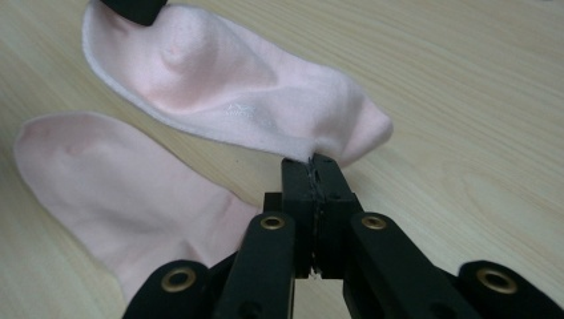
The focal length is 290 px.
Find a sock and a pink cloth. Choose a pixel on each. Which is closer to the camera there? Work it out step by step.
Sock: pixel (149, 215), depth ≈ 18.8 cm
Pink cloth: pixel (212, 80), depth ≈ 10.8 cm
Comparison: 10.8 < 18.8
Closer to the camera: pink cloth
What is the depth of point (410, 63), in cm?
25.5
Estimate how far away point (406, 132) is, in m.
0.22
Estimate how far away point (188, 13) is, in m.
0.12
